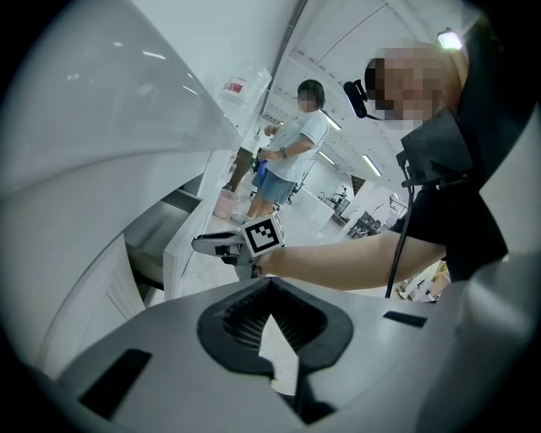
From the spot at column 209, row 164, how far is the spot at column 226, row 103? (in metres) Number only.
0.63
Tell me the distance from the camera to the spot at column 365, row 144. (in metres) Number only.
3.20
What's the distance to the spot at column 284, row 161 from the camera position? (in metres) Number only.
1.13
i need the depth for the spot at column 383, row 183
(in metres) Number only.
4.49
distance the spot at column 365, row 144 and the spot at column 372, row 189
(in metres) Number only.
2.84
Need depth of the spot at column 372, row 189 from the camera. (in metres) Number only.
5.12
In this image, is the spot at column 226, row 103 over 1.1 metres away from the camera? (Y/N)
N.
I need to know: is the spot at column 338, row 237 over 2 metres from the camera? (Y/N)
Y.
